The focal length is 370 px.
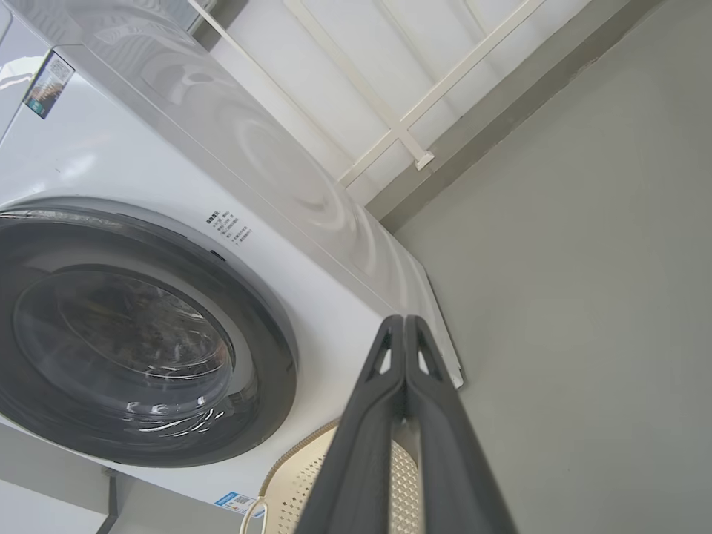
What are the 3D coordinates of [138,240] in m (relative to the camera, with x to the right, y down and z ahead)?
(-0.227, -0.028, 0.401)

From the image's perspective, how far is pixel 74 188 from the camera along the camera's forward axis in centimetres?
41.0

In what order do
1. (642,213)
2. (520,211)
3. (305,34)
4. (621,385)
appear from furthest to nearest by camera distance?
(305,34)
(520,211)
(642,213)
(621,385)

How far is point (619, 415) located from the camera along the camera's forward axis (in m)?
0.403

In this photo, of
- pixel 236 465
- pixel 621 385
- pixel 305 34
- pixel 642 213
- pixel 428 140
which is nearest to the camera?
pixel 621 385

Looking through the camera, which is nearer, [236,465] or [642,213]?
[642,213]

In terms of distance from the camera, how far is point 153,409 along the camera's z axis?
0.610 metres

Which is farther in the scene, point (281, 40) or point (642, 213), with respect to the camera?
point (281, 40)

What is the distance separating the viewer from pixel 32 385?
54.7 cm

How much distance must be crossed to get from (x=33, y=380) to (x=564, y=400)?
2.449 ft

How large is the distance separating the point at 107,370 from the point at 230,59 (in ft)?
2.897

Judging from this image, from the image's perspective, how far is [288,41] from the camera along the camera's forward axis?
103.2 cm

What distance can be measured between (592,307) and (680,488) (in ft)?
0.838

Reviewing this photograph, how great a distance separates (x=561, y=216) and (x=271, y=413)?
0.635m

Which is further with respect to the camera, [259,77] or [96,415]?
[259,77]

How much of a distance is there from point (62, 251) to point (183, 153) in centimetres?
18.3

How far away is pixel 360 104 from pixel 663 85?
77.4 centimetres

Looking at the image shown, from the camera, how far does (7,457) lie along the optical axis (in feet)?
4.463

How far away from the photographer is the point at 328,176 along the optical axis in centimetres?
73.8

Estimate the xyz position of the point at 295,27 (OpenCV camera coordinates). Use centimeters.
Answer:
(-16.7, -66.7, 101.5)

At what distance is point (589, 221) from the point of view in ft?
2.048

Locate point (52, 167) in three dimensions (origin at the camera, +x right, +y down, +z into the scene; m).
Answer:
(-0.315, -0.104, 0.397)

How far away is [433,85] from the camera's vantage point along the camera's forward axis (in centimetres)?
111.4
